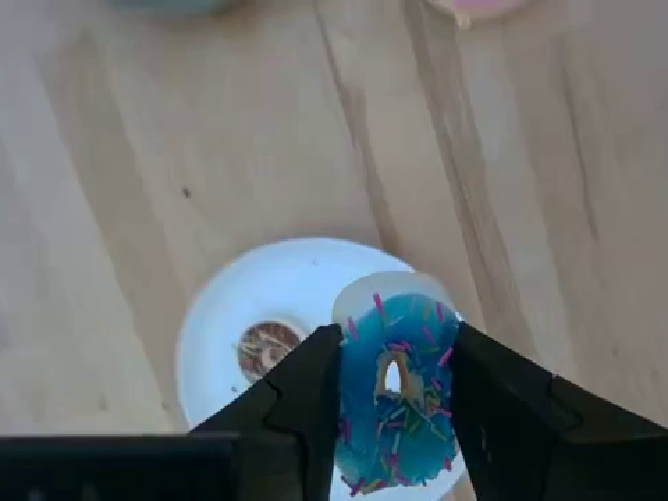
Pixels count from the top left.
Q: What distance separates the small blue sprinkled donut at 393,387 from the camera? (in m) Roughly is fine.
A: 0.10 metres.
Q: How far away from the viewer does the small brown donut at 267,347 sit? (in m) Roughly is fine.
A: 0.28 metres.
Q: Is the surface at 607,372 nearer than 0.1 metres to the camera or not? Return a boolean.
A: False
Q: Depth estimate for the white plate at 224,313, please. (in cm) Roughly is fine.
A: 30 centimetres.
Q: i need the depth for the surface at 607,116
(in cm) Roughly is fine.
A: 24 centimetres.
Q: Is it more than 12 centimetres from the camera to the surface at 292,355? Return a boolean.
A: False
